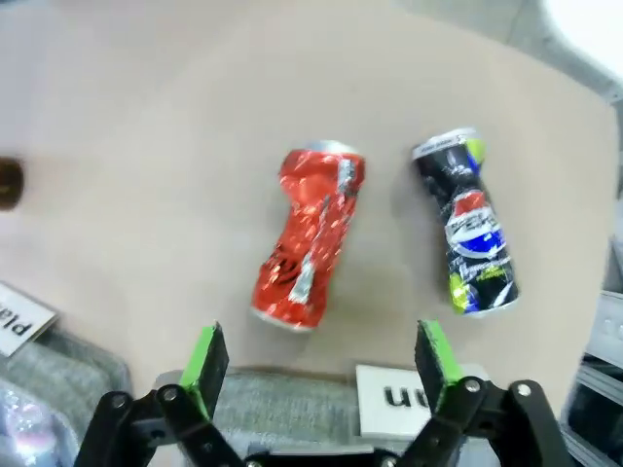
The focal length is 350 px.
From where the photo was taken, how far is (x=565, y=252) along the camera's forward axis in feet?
0.906

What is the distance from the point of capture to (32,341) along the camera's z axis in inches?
8.84

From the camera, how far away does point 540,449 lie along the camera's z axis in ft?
0.203

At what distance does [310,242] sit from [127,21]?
0.279 meters

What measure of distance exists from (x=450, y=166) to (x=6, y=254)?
0.418 metres

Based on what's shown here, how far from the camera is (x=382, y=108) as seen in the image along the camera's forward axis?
0.268 meters

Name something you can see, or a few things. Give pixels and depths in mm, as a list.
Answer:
- Pepsi can (467,233): 231 mm
- red can (309,249): 232 mm

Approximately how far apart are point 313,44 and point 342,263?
0.602 feet

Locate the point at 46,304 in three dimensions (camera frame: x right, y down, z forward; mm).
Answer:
(-258, 62, 270)

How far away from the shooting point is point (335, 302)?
0.897 feet

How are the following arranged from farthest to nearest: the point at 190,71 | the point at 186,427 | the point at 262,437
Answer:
the point at 190,71 > the point at 262,437 > the point at 186,427

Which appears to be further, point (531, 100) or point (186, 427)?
point (531, 100)

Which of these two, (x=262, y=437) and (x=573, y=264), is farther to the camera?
(x=573, y=264)

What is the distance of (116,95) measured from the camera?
0.265 metres

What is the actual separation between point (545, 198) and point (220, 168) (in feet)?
0.942

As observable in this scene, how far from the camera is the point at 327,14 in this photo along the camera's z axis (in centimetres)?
26.4

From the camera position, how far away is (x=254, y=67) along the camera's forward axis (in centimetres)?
26.6

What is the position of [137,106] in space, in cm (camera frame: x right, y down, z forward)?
(-15.1, -11.6, 26.6)
